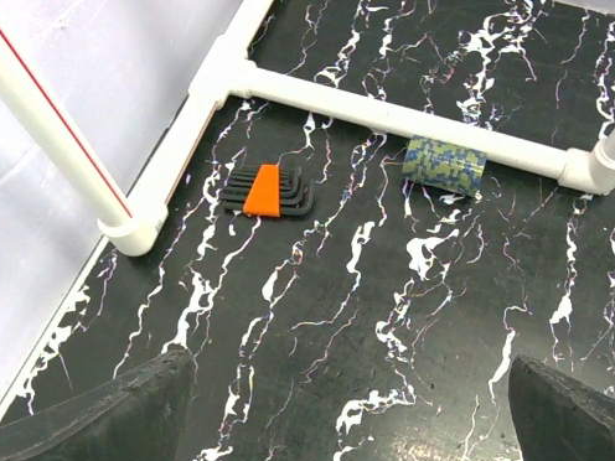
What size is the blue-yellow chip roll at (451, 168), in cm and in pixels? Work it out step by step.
True size: about 6.7 cm
Edge pixels: (405, 156), (481, 176)
Size in the image = sqrt((481 - 405)^2 + (176 - 156)^2) = 79 px
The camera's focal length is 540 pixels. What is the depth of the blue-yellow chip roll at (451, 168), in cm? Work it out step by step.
Distance = focal length * true size / size in the image = 540 * 6.7 / 79 = 45.8 cm
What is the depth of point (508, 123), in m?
0.514
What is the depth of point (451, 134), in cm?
47.5
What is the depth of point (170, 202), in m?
0.476
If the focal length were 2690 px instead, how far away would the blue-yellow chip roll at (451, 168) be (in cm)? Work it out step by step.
Distance = focal length * true size / size in the image = 2690 * 6.7 / 79 = 228.1 cm
